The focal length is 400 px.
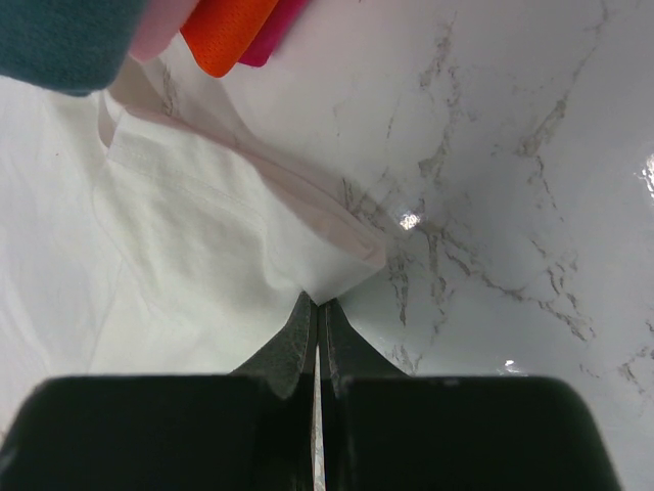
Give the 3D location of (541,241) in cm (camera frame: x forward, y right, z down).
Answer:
(10.9, 5.9, -0.1)

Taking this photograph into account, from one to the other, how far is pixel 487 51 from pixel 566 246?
2.17 inches

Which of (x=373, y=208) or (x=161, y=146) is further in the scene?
(x=161, y=146)

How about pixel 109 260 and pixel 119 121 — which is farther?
pixel 109 260

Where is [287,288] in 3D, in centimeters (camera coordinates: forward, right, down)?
(15.0, -1.4, 1.6)

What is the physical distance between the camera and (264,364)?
8.3 centimetres

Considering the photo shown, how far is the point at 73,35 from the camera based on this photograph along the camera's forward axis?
0.067 metres

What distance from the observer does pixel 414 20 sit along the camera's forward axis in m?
0.108

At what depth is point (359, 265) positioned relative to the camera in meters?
0.133

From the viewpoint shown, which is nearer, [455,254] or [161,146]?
[455,254]

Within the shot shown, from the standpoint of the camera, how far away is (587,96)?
9.4 cm

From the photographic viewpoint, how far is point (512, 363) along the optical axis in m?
0.124

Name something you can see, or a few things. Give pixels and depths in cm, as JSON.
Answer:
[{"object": "white t-shirt", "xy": [204, 256], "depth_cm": 16.7}]

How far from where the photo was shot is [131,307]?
0.722 feet

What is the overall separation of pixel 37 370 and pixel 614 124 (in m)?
0.422

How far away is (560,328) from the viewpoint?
11.3 centimetres

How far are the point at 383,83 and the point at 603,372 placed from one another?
0.104 m

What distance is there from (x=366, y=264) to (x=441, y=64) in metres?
0.064
